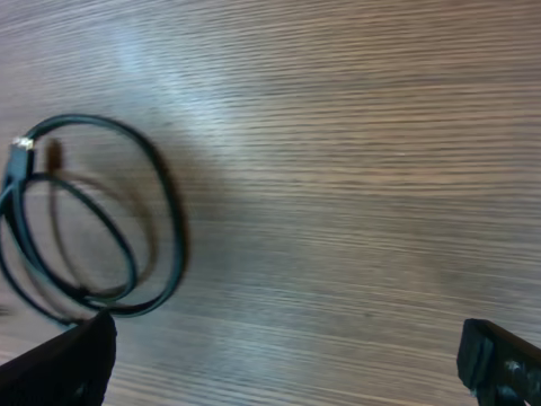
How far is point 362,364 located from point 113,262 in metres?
0.173

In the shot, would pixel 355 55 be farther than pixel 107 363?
Yes

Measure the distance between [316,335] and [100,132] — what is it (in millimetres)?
180

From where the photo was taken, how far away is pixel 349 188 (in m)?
0.185

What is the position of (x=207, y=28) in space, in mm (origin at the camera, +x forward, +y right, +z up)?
(194, -33, 92)

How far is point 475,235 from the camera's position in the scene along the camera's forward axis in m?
0.169

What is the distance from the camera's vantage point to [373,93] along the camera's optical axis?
0.172 metres

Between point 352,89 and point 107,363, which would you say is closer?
point 107,363

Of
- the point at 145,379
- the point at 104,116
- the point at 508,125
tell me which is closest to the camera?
the point at 508,125

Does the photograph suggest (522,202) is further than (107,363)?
Yes

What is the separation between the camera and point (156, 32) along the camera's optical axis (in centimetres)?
20.5

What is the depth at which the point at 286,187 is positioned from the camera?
197mm

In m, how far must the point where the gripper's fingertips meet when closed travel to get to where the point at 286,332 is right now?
0.130

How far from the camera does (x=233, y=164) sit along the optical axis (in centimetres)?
20.5

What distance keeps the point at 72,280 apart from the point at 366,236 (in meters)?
0.212

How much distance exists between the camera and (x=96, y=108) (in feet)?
0.755

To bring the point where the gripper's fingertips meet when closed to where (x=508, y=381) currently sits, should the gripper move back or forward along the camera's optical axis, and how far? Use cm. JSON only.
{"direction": "back", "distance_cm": 1.9}

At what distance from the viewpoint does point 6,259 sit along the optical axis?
0.290 m

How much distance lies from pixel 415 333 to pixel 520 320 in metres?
0.050

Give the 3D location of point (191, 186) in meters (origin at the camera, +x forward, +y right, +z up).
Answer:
(0.218, -0.046, 0.010)

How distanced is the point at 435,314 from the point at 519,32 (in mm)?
136

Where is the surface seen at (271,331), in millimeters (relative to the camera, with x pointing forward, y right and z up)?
(221, 1, -77)

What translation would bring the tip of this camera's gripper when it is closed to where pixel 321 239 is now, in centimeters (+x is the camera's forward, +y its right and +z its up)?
(10.2, 2.2, 1.5)

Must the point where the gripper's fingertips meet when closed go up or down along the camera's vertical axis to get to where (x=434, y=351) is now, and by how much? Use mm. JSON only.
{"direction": "down", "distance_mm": 44}

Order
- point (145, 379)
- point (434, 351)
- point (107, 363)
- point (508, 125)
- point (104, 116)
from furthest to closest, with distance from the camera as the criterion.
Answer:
1. point (145, 379)
2. point (104, 116)
3. point (434, 351)
4. point (508, 125)
5. point (107, 363)

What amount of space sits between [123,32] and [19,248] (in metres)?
0.175

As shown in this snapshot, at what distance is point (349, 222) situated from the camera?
0.621ft
